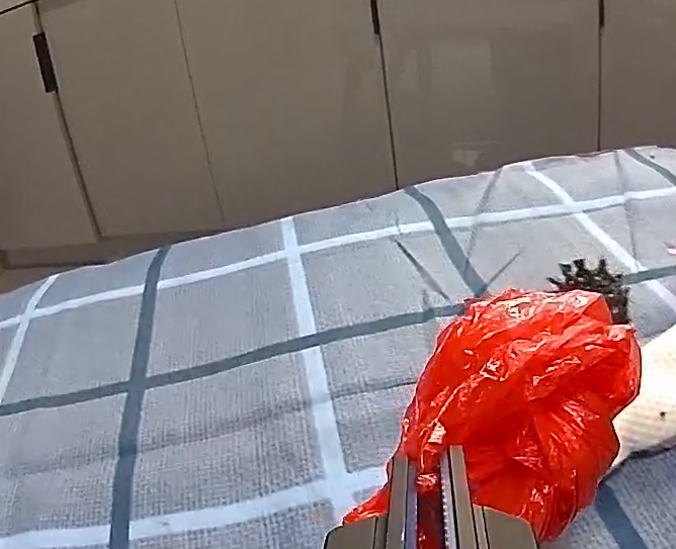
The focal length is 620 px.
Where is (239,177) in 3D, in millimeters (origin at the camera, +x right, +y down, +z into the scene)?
(-227, -222, 1409)

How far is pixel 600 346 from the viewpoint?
0.450 ft

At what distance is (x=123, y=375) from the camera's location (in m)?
0.355

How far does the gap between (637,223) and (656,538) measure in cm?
26.6

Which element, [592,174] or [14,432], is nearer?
[14,432]

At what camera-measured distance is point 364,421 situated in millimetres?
288

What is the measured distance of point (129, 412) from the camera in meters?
0.327

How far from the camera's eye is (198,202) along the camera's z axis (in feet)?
4.828

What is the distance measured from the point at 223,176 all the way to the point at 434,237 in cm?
106.4

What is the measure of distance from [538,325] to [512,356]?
0.014 metres

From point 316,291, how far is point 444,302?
82 millimetres

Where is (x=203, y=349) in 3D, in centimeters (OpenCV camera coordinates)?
(-8.0, 4.3, 36.2)

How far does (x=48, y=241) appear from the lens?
5.391 ft

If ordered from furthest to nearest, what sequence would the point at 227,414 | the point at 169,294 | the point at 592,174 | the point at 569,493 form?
1. the point at 592,174
2. the point at 169,294
3. the point at 227,414
4. the point at 569,493

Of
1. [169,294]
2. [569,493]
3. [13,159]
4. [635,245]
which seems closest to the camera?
[569,493]

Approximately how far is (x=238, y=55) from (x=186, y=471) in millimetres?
1126

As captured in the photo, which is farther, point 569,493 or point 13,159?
point 13,159

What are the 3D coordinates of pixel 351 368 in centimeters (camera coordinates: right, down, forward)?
(0.7, 4.9, 32.3)

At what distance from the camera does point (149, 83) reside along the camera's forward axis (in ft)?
4.368

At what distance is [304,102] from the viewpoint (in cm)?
127.7

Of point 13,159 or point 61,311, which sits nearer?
point 61,311

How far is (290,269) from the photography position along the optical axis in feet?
1.370

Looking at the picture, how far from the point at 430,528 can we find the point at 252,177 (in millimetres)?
1339
